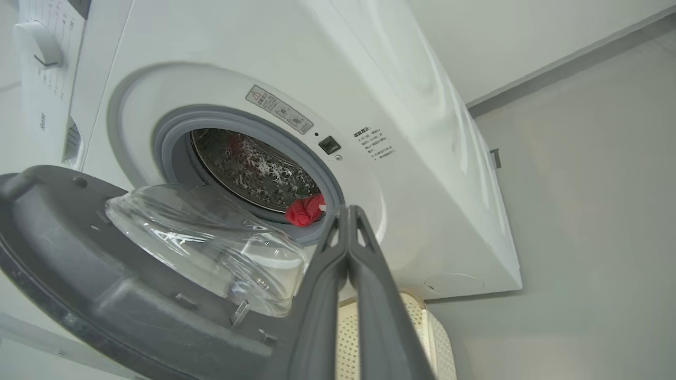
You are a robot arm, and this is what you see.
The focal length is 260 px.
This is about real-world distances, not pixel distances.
1. Compute the norm of the vector from the spot at [530, 208] to the spot at [477, 349]. Roughly is fine. Tell me briefly.
Straight line: 33 cm.
2. What is the true 3D distance from the spot at [529, 316] to the spot at [616, 256]? Roughly is fine. Tell me briefly.
My estimate is 17 cm.
3. How far is the spot at [588, 158] from me, looking through this camera? Roughly is fine. Tell me briefly.
Maybe 54 cm.
4. Determine whether the spot at [516, 347] or the spot at [530, 208] is closer to the camera. Tell me briefly.
The spot at [516, 347], by the look of it.
5. how far away is the spot at [616, 256] from the camera in this shot
Roughly is fine. Tell me briefly.
The spot at [616, 256] sits about 41 cm away.
